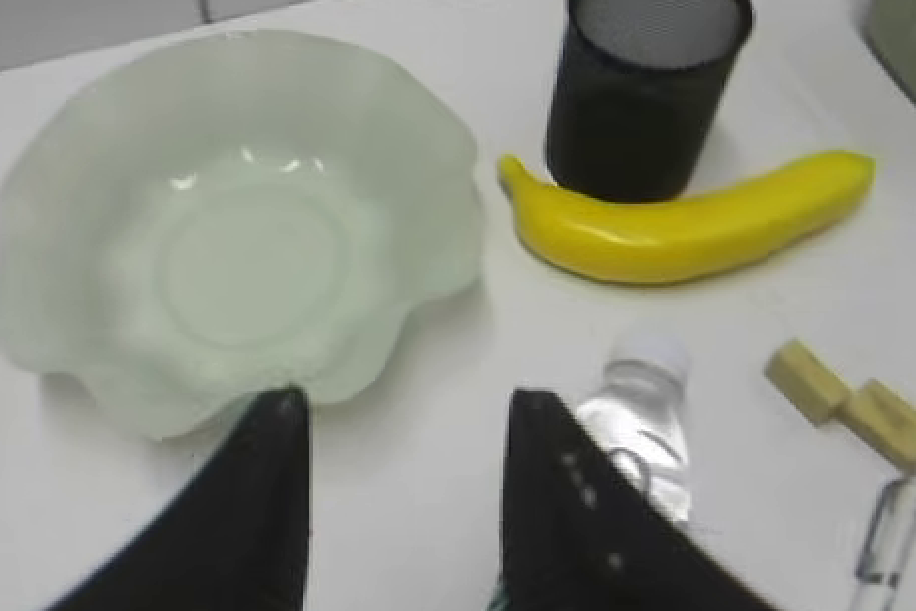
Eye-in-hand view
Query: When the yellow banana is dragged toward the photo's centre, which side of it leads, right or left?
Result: left
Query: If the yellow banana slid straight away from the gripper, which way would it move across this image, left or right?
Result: right
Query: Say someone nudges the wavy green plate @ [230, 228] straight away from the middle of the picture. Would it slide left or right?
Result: left
